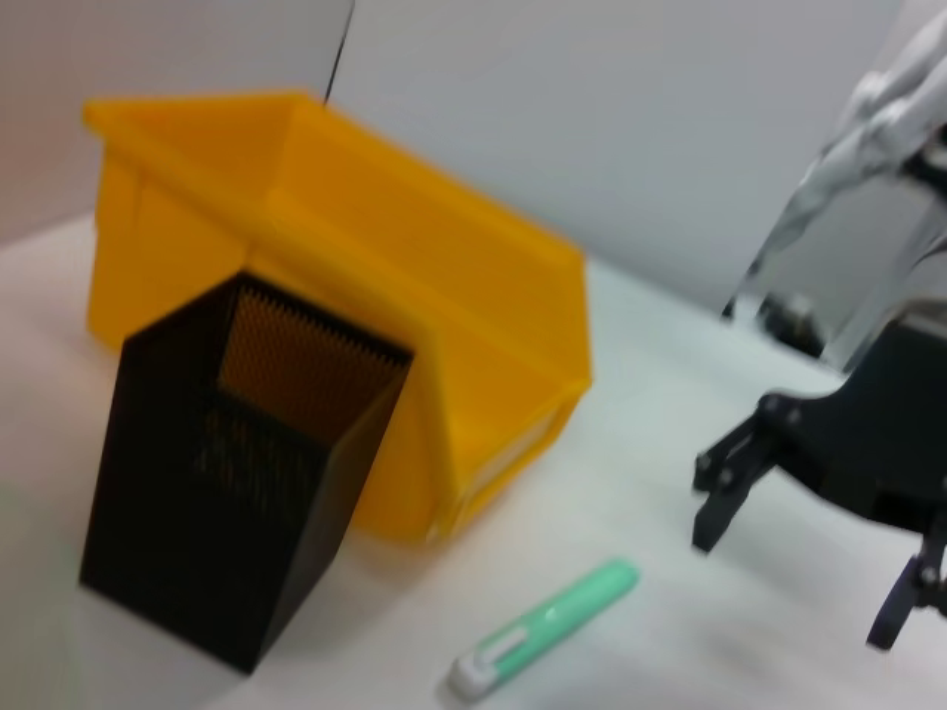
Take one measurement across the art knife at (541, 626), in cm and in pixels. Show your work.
Actual size ≈ 1.7 cm
Edge pixels: (529, 609), (555, 645)
Apparent size = √((555 − 529)² + (645 − 609)²) = 44 px
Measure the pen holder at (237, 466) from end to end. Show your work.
Actual size ≈ 12.4 cm
Edge pixels: (148, 621), (300, 299)
Apparent size = √((300 − 148)² + (621 − 299)²) = 356 px
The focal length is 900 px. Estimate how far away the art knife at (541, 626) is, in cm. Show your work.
Distance from the camera = focal length × actual size ÷ apparent size = 900 × 1.7 ÷ 44 = 34.8 cm
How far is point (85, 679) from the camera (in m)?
0.29
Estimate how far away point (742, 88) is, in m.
0.72
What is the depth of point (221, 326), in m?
0.33
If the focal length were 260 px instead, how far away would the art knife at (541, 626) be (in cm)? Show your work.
Distance from the camera = focal length × actual size ÷ apparent size = 260 × 1.7 ÷ 44 = 10.0 cm
